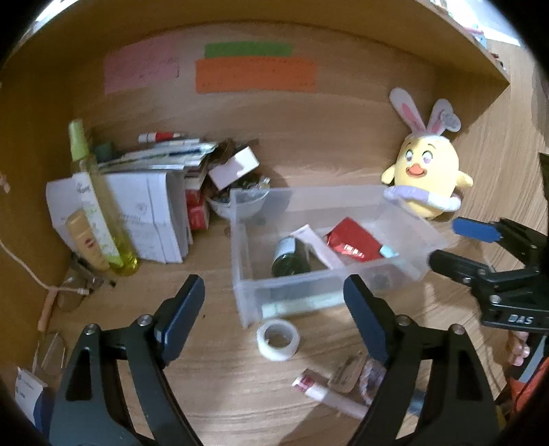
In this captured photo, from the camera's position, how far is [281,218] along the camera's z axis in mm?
323

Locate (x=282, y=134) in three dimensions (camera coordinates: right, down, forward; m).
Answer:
(0.016, -0.158, 0.362)

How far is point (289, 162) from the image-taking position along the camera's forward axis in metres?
0.395

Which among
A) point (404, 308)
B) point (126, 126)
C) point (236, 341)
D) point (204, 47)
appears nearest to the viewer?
point (236, 341)

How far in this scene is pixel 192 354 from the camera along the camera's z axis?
169 mm

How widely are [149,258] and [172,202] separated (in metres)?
0.104

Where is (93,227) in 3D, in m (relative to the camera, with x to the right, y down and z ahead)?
(-0.226, 0.008, 0.191)

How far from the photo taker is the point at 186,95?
0.286 meters

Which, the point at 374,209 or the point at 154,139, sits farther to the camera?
the point at 374,209

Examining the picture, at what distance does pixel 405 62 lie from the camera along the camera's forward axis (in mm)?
290

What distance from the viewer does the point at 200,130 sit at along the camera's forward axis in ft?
1.074

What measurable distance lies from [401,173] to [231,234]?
0.366 m

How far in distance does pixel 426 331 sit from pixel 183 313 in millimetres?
104

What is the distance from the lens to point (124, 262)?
234 millimetres

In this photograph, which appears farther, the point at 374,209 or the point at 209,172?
the point at 374,209

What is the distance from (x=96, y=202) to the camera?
17.8 centimetres

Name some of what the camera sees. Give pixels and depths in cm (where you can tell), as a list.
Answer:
- white tube (317, 245): 29.1 cm
- green spray bottle (98, 206): 18.2 cm
- white tape roll (278, 340): 19.1 cm
- yellow bunny plush (425, 185): 31.5 cm
- red packet (353, 240): 28.5 cm
- clear plastic bin (240, 254)

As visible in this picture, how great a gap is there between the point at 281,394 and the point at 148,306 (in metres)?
0.182
